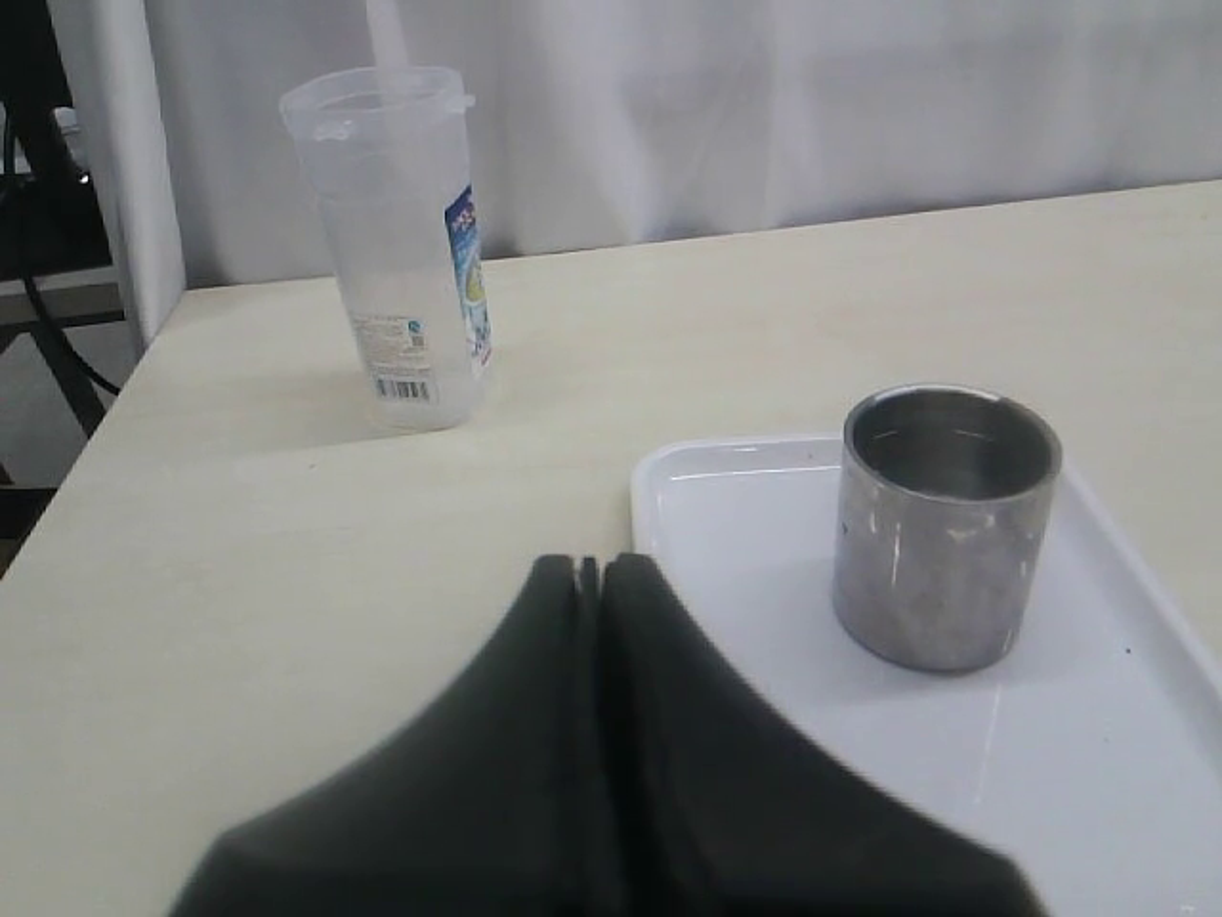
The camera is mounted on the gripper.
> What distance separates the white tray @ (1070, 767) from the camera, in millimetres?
Looks like 305 mm.
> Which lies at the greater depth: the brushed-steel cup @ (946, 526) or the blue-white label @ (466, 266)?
It's the blue-white label.
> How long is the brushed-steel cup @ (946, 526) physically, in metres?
Somewhere around 0.102 m.
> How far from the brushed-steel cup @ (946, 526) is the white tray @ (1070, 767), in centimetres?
~8.6 cm
